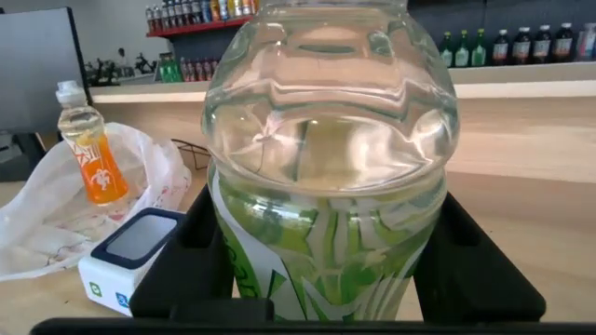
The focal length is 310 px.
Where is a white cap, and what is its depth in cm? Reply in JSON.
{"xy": [71, 96], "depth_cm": 49.9}
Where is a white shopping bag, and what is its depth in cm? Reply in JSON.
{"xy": [54, 226], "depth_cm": 52.0}
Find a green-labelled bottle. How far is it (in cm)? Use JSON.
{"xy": [479, 52], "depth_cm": 152.2}
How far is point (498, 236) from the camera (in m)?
0.368
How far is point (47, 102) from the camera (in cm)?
76.2
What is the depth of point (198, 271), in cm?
7.3
